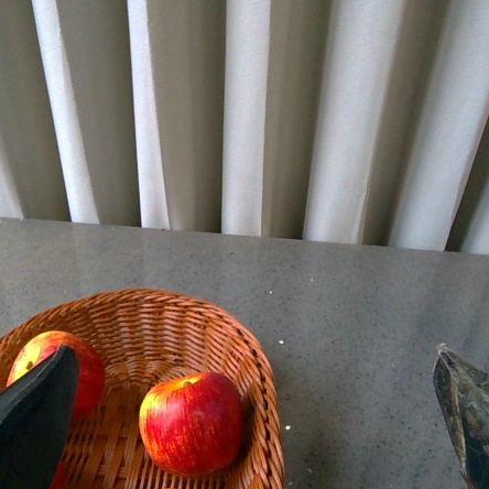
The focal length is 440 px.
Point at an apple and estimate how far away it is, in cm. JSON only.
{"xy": [192, 416], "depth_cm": 28.3}
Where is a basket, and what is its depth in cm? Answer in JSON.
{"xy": [152, 335], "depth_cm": 43.3}
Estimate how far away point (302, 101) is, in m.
0.601
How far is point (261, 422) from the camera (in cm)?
29.7
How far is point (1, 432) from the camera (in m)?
0.071
